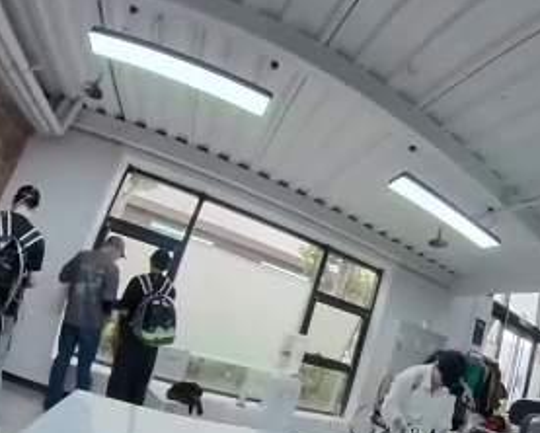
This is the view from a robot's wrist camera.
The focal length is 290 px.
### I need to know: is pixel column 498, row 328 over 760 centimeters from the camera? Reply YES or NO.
NO

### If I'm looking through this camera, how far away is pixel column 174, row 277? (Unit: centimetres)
Pixel column 174, row 277 has a depth from the camera of 337 centimeters.

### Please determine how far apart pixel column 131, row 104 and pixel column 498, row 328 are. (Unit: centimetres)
Straight-line distance, pixel column 131, row 104 to pixel column 498, row 328: 614 centimeters.

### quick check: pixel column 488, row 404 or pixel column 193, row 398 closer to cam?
Between pixel column 488, row 404 and pixel column 193, row 398, the one more in the foreground is pixel column 193, row 398.

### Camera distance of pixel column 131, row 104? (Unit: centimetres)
Along the camera's viewing axis, pixel column 131, row 104 is 302 centimeters out.

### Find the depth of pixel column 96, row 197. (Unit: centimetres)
Seen from the camera, pixel column 96, row 197 lies at a depth of 310 centimeters.

